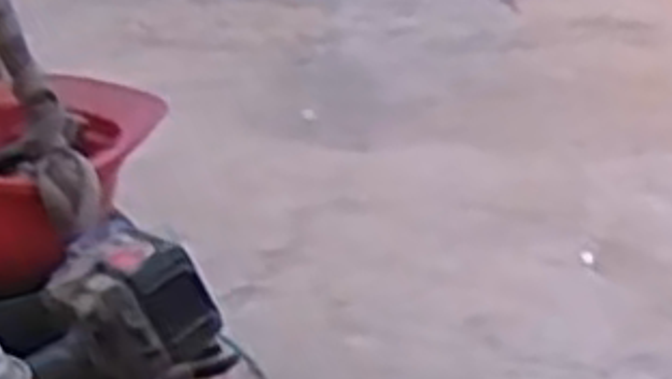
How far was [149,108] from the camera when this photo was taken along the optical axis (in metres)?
1.087

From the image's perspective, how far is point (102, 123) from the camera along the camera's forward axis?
114.7 centimetres

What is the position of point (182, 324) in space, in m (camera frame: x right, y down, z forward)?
(-0.102, 0.090, 0.887)

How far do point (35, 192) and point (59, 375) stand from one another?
16.3 cm

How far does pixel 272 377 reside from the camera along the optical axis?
2598 millimetres

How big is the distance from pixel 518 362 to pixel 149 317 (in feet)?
6.126

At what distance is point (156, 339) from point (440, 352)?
188.9 centimetres

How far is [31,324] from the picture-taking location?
100.3cm

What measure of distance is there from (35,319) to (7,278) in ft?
0.218

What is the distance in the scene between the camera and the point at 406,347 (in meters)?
2.736

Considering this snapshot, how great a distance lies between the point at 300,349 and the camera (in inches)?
106.86

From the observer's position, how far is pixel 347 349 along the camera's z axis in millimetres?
2731

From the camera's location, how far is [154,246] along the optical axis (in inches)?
35.41

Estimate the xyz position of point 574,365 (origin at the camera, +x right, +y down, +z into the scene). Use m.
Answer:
(0.487, 0.359, 2.671)

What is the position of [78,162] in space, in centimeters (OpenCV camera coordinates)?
(-18.3, -1.8, 97.3)

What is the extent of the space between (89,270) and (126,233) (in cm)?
4.0

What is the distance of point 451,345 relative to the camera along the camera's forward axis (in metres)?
2.749
